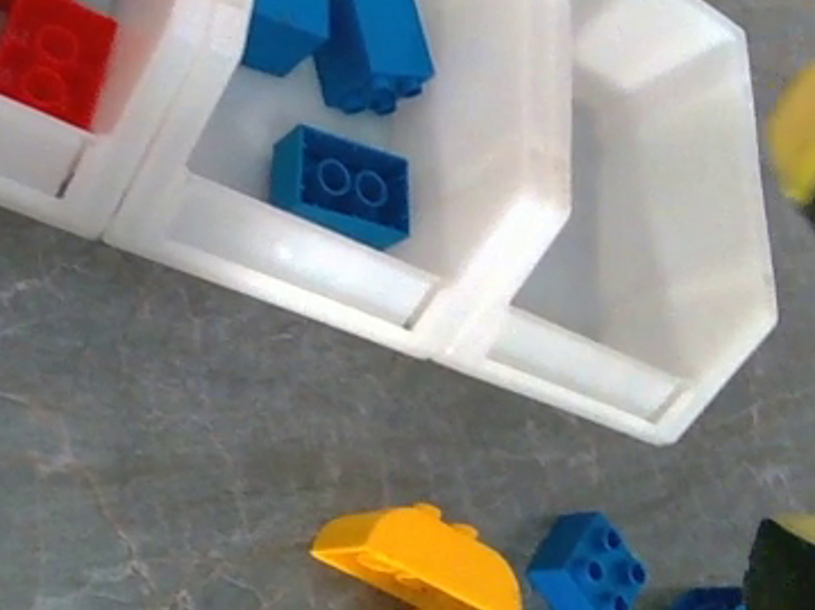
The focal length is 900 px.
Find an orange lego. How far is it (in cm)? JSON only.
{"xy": [432, 563], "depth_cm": 27.3}
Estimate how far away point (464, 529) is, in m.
0.288
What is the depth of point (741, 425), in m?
0.428
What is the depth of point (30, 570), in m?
0.242
